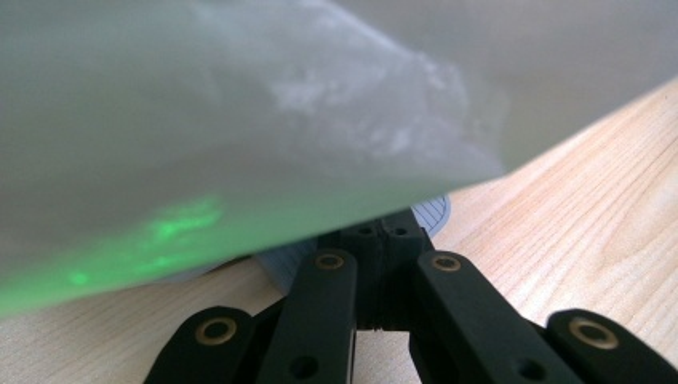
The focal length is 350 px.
Pixel (538, 256) lies at roughly 0.133 m from the camera.
The straight-line distance between pixel (642, 178) and pixel (538, 256) is 0.082 m.
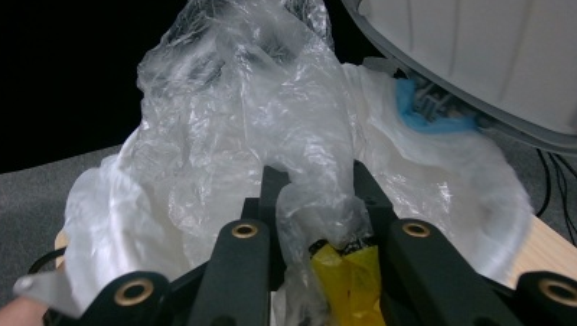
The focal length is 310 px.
Pixel (9, 250) lies at roughly 1.037 m from the camera.
The straight-line distance between pixel (385, 90) and pixel (9, 250) is 1.341 m.
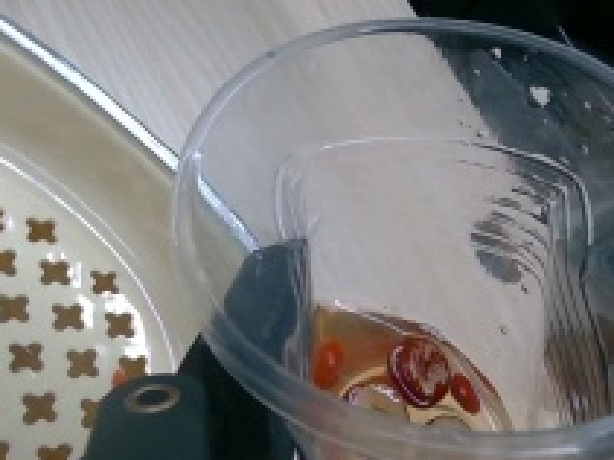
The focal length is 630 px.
Pixel (97, 74) lies at roughly 0.325 m from the camera.
The straight-line distance between pixel (39, 13) and pixel (97, 74) is 0.040 m.
